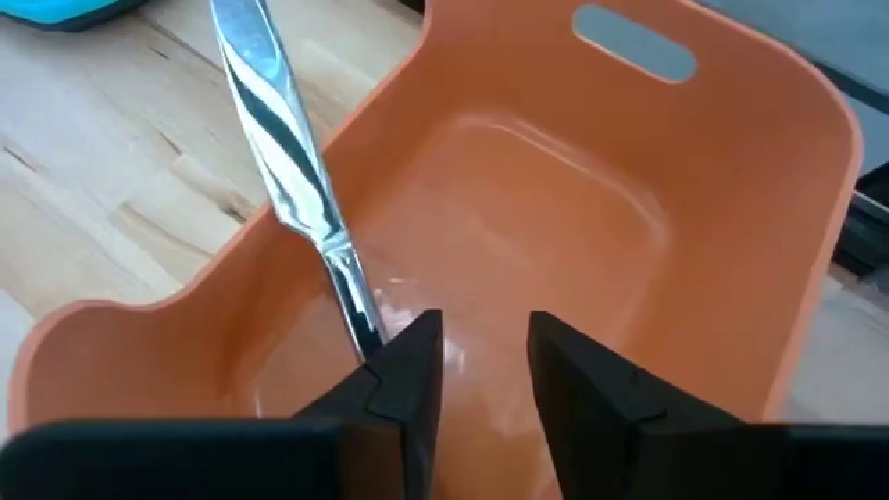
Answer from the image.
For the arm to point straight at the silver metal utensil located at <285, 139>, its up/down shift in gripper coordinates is 0.04 m up.
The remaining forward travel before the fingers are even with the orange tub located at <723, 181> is 0.07 m.
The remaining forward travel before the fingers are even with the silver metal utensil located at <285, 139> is 0.03 m.
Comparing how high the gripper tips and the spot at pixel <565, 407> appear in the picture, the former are higher.
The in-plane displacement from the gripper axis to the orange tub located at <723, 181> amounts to 0.09 m to the right and 0.02 m up.
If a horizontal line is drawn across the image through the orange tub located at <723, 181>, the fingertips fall below it.
